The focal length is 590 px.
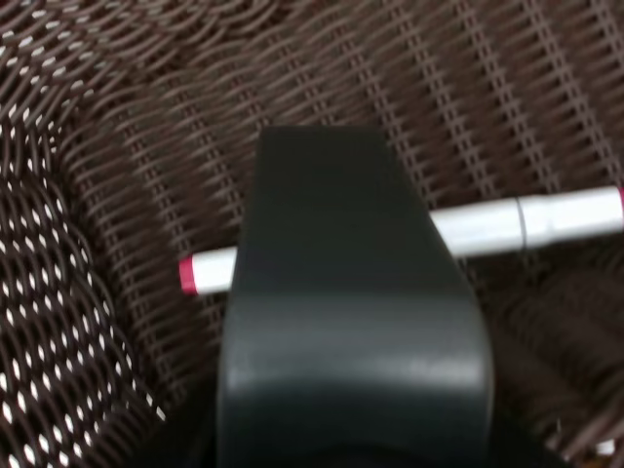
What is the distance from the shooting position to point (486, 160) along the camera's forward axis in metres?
0.236

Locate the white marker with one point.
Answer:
(526, 222)

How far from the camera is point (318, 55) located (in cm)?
24.1

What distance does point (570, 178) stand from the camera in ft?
0.766

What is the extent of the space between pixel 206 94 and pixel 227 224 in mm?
54

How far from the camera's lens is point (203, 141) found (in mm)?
245

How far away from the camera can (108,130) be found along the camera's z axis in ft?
0.811

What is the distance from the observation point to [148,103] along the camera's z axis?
246 mm

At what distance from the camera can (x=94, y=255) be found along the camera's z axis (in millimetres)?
247

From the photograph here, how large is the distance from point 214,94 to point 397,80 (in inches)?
2.93

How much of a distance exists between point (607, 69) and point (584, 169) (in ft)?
0.129

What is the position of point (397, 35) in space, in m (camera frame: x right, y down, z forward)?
(0.034, -0.079, 0.239)

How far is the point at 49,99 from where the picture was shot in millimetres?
233

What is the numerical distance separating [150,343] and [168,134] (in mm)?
87

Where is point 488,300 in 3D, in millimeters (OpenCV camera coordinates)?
(68, 26, 229)
